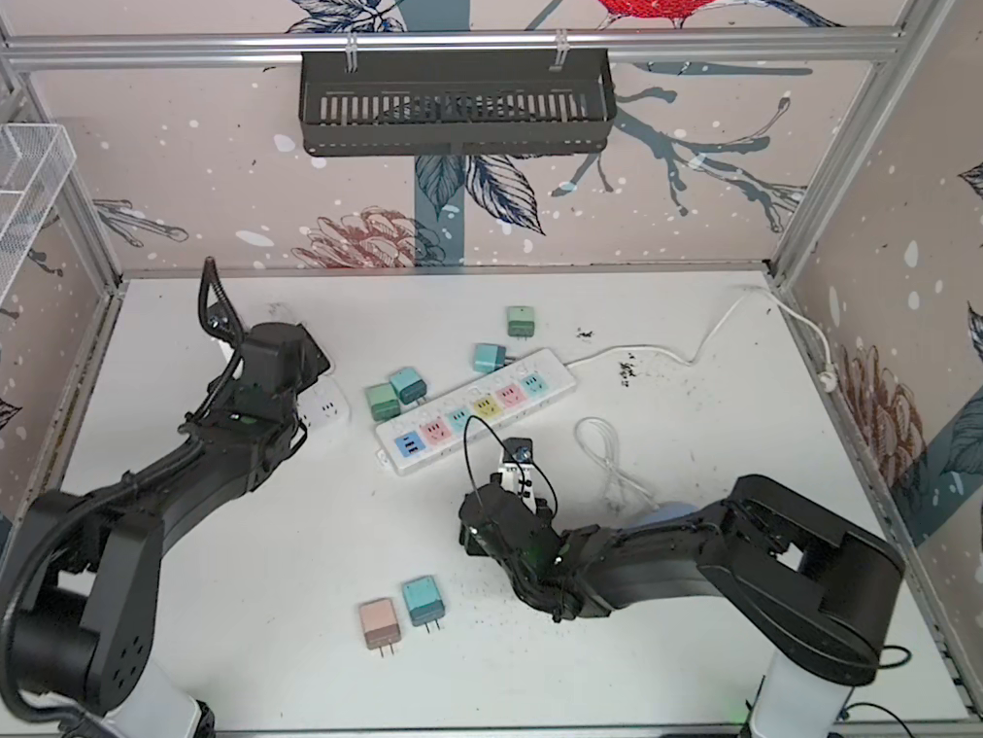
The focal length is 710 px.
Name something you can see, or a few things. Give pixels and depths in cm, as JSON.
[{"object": "pink plug adapter", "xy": [378, 616], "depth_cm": 84.5}, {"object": "teal plug adapter front", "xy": [424, 604], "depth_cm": 84.5}, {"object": "teal plug adapter", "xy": [410, 388], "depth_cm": 105.3}, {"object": "black wire basket", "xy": [409, 103], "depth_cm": 107.8}, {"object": "teal plug adapter by strip", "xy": [487, 358], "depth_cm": 109.0}, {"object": "green plug adapter", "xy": [383, 404], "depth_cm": 104.4}]
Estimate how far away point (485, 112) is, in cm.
107.3
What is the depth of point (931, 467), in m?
0.92
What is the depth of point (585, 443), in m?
1.01
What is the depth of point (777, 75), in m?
1.01
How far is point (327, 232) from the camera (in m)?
1.23
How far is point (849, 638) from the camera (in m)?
0.46
